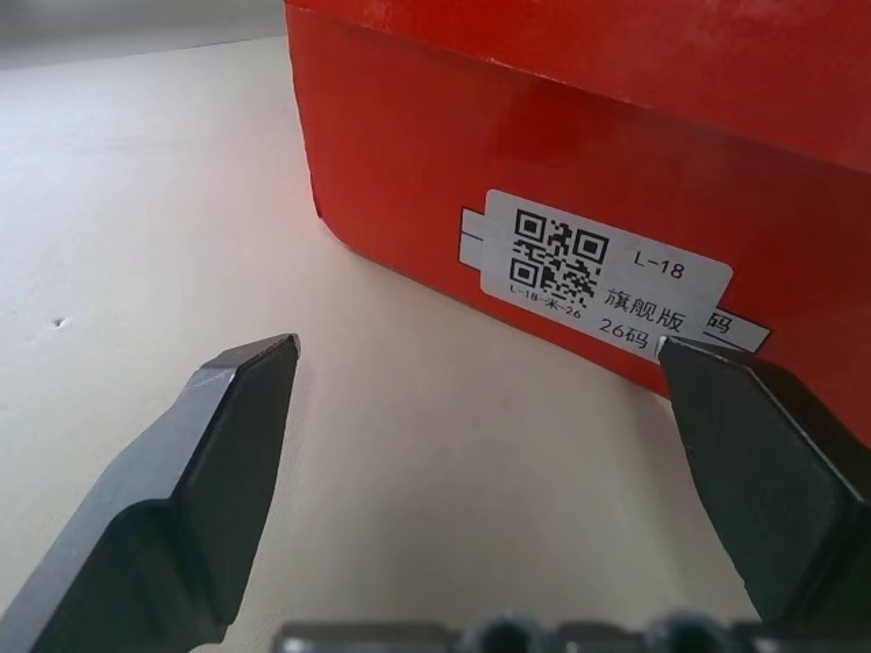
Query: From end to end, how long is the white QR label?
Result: 0.049 m
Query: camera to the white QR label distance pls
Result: 0.108 m
